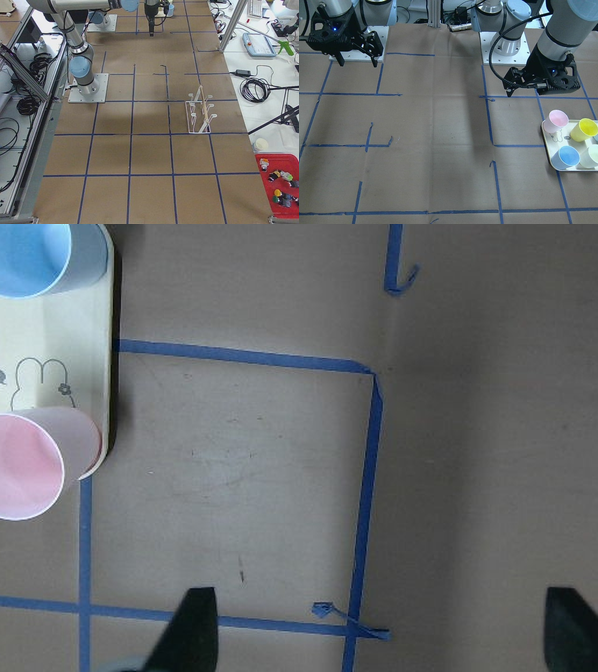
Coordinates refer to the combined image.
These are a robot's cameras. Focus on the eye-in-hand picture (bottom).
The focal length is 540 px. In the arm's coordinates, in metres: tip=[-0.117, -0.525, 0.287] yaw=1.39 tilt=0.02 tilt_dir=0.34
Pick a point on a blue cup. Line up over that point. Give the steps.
Blue cup: pixel (21, 234)
Going straight down, the gripper lands at: (357, 425)
Gap right in the picture: about -0.248 m
Gap up in the picture: about 0.157 m
Picture right, in the arm's axes = (cos(yaw), sin(yaw)) = (cos(1.39), sin(1.39)) = (0.180, 0.984)
Picture up, in the arm's axes = (-sin(yaw), cos(yaw)) = (-0.984, 0.180)
Move = gap right * picture right + gap up * picture up = -0.248 * (0.180, 0.984) + 0.157 * (-0.984, 0.180) = (-0.199, -0.216) m
Target = tip + move = (-0.117, -0.525) + (-0.199, -0.216) = (-0.316, -0.741) m
Distance to move = sqrt((-0.199)^2 + (-0.216)^2) = 0.294 m
Lined up to begin with (within 0.02 m)? 0.294 >= 0.02, so no
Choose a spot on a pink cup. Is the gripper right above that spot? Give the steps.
Pink cup: pixel (21, 465)
Going straight down, the gripper lands at: (357, 425)
Gap right in the picture: about -0.266 m
Gap up in the picture: about -0.020 m
Picture right, in the arm's axes = (cos(yaw), sin(yaw)) = (cos(1.39), sin(1.39)) = (0.180, 0.984)
Picture up, in the arm's axes = (-sin(yaw), cos(yaw)) = (-0.984, 0.180)
Move = gap right * picture right + gap up * picture up = -0.266 * (0.180, 0.984) + (-0.020) * (-0.984, 0.180) = (-0.028, -0.265) m
Target = tip + move = (-0.117, -0.525) + (-0.028, -0.265) = (-0.145, -0.790) m
Distance to move = sqrt((-0.028)^2 + (-0.265)^2) = 0.266 m
Lined up (within 0.02 m)? 0.266 >= 0.02, so no
